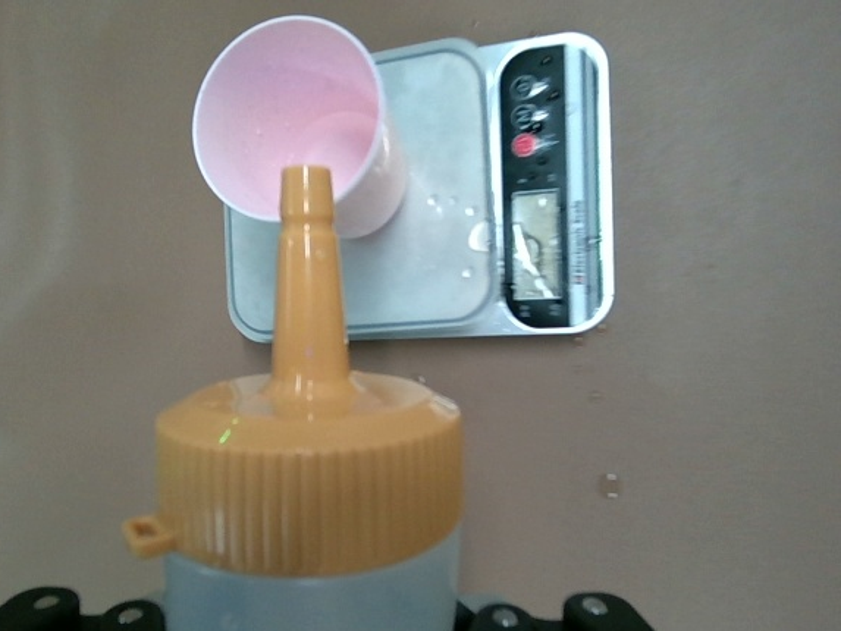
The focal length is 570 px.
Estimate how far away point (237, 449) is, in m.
0.080
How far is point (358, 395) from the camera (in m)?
0.101
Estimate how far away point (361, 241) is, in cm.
28.9
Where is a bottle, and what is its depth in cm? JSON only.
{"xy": [304, 527], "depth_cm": 8.0}
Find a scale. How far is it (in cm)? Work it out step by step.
Location: (496, 242)
Edges: (472, 42), (478, 335)
Size in pixels = √((478 − 472)² + (335 − 42)²) = 293 px
Physical size ≈ 14.3 cm
Distance from the camera = focal length × physical size ÷ size in pixels = 570 × 14.3 ÷ 293 = 27.8 cm
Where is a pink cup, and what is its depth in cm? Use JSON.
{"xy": [291, 96], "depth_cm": 24.2}
